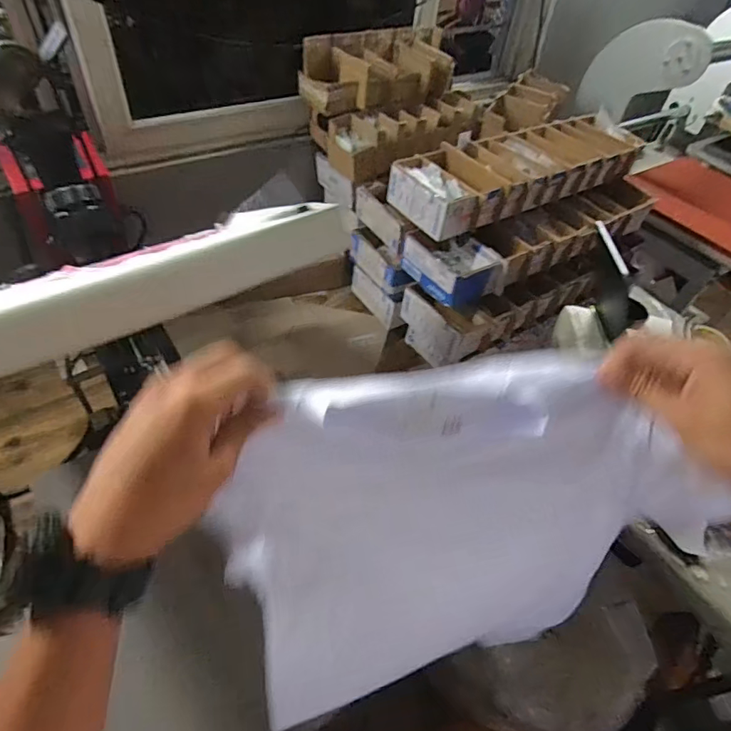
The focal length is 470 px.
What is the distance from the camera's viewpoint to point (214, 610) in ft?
1.78

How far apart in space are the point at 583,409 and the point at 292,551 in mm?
230

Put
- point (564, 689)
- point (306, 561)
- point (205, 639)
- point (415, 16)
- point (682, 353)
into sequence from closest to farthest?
point (682, 353) → point (306, 561) → point (205, 639) → point (564, 689) → point (415, 16)

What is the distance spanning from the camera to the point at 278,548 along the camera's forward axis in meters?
0.35

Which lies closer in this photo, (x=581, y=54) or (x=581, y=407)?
(x=581, y=407)

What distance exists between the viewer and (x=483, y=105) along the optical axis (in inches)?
42.71

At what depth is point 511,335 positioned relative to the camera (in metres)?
0.94

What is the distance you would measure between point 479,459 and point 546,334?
71.7cm

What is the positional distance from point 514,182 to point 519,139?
0.21 meters

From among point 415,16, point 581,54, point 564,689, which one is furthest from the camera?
point 581,54

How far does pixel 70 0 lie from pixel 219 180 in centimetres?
36.1

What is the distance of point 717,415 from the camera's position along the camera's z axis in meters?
0.28

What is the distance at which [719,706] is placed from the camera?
1.17 meters

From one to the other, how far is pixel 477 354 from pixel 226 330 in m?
0.51

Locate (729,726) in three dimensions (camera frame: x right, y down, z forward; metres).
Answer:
(0.889, 0.882, 1.158)

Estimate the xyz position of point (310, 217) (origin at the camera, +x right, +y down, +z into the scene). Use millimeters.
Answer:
(-52, -140, 449)

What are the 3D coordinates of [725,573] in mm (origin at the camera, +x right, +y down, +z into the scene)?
(571, 329, 751)

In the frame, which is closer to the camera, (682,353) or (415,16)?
(682,353)

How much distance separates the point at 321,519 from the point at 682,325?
3.683 ft

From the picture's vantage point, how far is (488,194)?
0.83m

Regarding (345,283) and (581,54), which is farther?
(581,54)

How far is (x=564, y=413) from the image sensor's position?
1.047ft

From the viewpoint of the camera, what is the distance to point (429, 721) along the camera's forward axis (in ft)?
3.73
